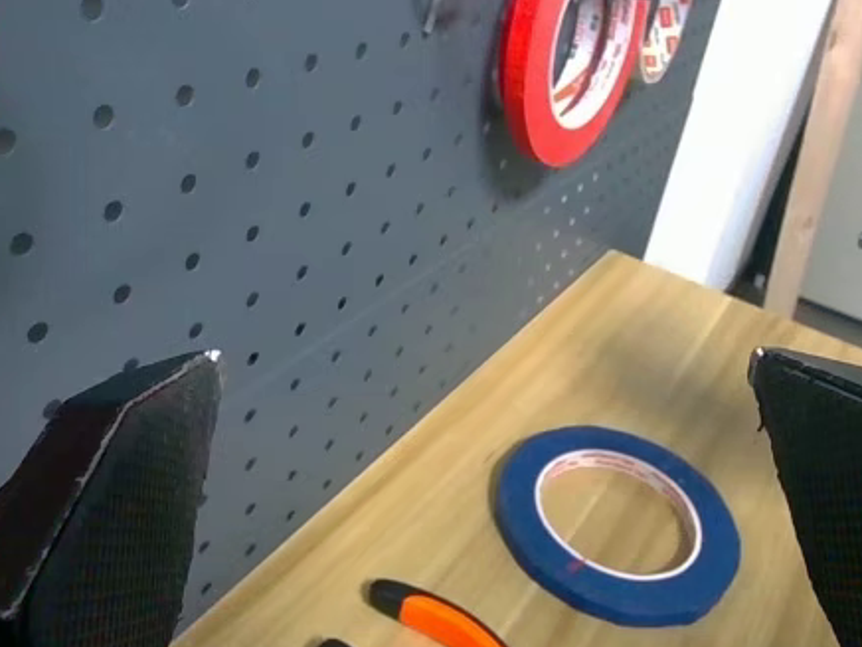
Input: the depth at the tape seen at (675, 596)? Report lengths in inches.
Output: Approximately 13.1 inches
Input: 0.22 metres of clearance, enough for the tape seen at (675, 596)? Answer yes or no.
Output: Yes
